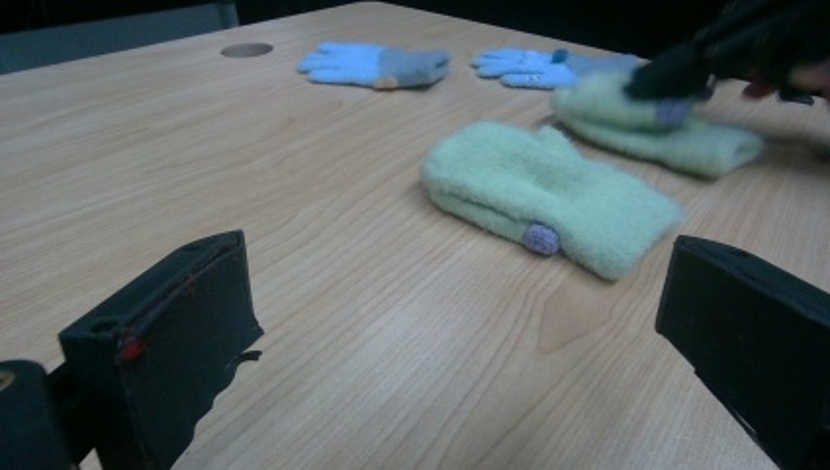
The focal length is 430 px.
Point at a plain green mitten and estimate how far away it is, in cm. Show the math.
Position in the image: (507, 177)
Edge pixels: (441, 142), (653, 242)
Apparent span = √((653 - 441)² + (242 - 142)²) = 234 px
Physical span ≈ 10.6 cm
Depth = focal length × physical span / apparent span = 430 × 10.6 / 234 = 19.5 cm
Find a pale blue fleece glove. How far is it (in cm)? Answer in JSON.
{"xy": [525, 69], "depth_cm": 35.4}
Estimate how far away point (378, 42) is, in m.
0.44
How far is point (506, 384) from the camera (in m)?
0.14
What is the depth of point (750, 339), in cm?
7.1
